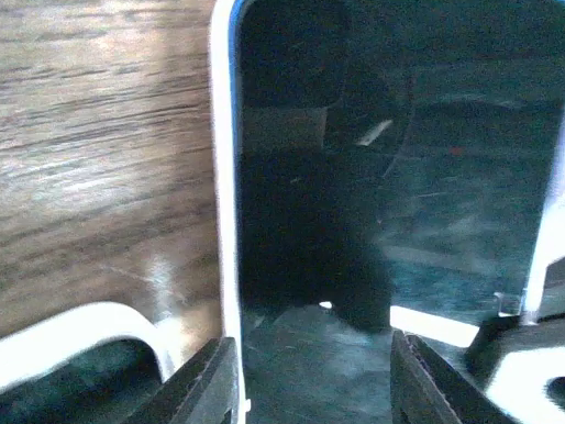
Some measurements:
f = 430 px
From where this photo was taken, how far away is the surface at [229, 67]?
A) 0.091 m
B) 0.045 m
A
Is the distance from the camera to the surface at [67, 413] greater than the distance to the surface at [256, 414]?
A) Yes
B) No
B
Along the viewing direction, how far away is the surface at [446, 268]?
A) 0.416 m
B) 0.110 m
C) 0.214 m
B
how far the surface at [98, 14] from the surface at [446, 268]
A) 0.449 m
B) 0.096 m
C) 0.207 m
B
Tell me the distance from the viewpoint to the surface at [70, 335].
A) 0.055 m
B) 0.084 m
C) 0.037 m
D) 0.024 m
B
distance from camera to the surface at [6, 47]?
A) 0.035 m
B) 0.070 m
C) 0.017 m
B
